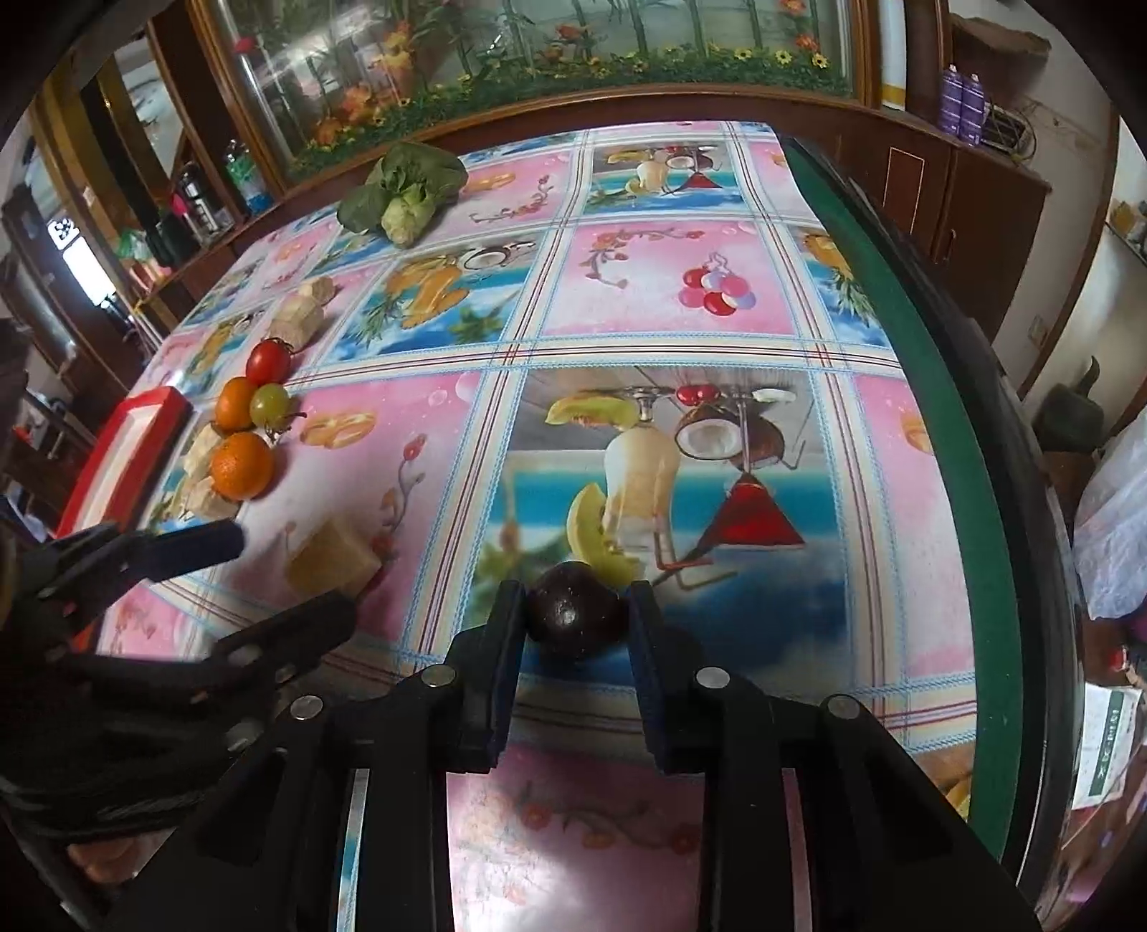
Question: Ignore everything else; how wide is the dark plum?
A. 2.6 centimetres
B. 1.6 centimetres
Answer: A. 2.6 centimetres

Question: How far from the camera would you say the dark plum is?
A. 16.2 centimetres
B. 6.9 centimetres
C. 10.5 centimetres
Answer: C. 10.5 centimetres

